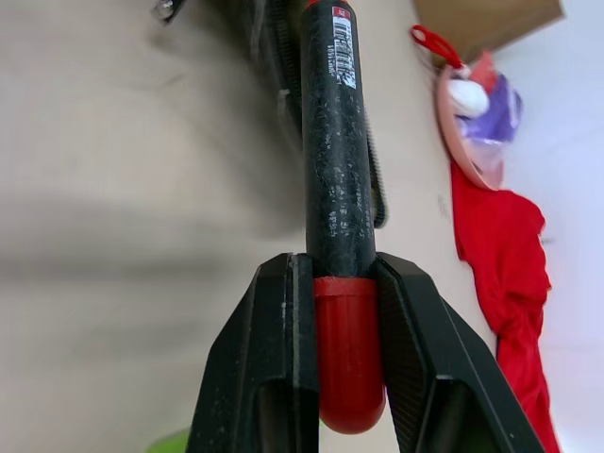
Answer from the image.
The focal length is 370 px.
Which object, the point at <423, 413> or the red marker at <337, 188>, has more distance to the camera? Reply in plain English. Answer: For the point at <423, 413> versus the red marker at <337, 188>, the deeper object is the red marker at <337, 188>.
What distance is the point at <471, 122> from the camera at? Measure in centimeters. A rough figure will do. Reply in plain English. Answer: The camera sees the point at <471, 122> at a depth of 55 centimeters.
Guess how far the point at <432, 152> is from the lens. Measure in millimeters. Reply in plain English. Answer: The distance from the camera to the point at <432, 152> is 509 millimeters.
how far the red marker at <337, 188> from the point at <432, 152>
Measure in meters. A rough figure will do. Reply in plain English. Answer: The red marker at <337, 188> and the point at <432, 152> sit about 0.46 meters from each other.
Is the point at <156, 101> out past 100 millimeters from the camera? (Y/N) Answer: Y.
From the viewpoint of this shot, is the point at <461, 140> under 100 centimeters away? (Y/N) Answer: Y.
